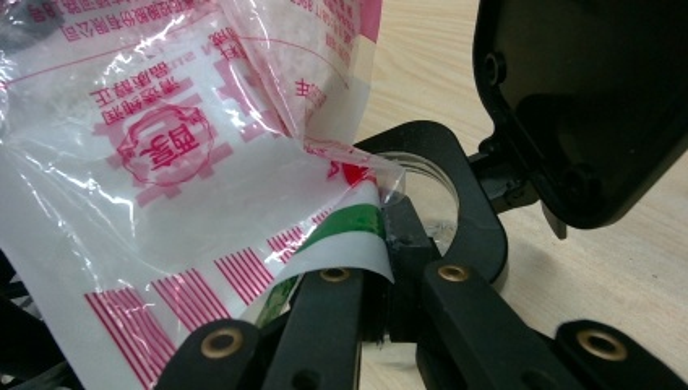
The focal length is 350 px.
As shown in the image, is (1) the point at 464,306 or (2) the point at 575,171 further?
(2) the point at 575,171

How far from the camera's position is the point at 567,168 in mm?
88

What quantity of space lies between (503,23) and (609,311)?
0.428 ft

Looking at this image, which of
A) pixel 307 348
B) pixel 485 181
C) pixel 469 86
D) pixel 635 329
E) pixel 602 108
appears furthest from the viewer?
pixel 469 86

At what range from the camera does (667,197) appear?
165 millimetres

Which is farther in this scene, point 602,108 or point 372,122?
point 372,122

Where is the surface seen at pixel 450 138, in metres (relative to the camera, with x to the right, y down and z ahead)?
(0.040, -0.021, 0.130)

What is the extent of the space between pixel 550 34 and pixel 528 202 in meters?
0.051

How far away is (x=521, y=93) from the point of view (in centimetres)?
10.3

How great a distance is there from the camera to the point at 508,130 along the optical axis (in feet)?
0.370

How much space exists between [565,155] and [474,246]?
0.035 meters

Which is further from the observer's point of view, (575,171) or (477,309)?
(575,171)

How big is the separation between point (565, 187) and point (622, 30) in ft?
0.125

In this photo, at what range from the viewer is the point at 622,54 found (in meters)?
0.065

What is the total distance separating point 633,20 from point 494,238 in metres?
0.062

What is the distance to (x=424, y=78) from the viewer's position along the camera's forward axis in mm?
272

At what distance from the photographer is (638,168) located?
6.6 cm

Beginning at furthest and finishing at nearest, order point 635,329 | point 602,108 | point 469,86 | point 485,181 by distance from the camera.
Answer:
point 469,86 > point 635,329 > point 485,181 > point 602,108

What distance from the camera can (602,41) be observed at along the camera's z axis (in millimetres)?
68

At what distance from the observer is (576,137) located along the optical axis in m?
0.083

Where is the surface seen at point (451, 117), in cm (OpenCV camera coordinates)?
(7.4, -5.3, 24.1)

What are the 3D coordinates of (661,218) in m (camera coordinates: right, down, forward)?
(0.147, 0.011, 0.162)
